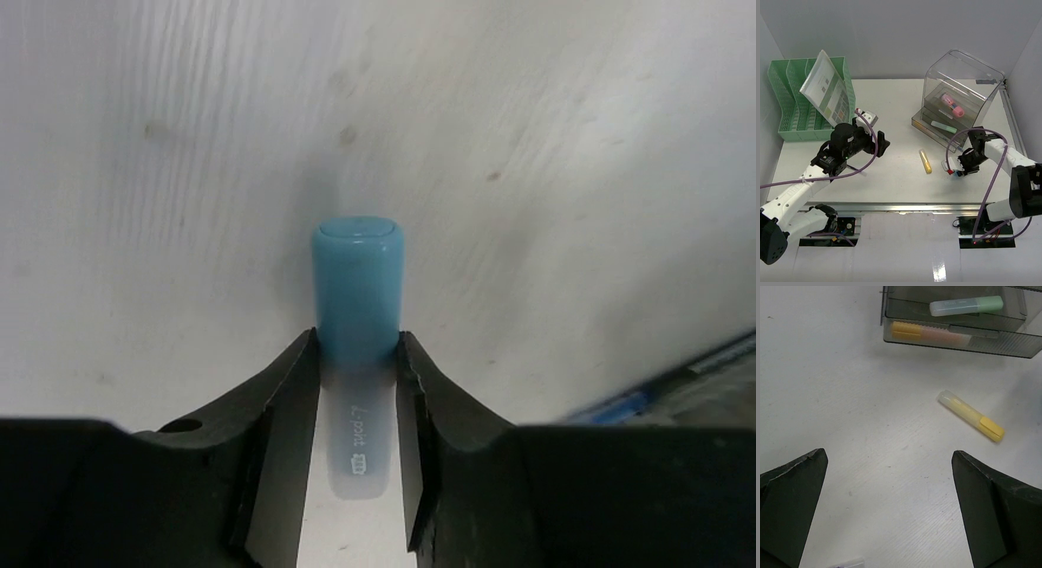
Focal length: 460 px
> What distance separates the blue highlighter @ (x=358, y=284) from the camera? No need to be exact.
13 centimetres.
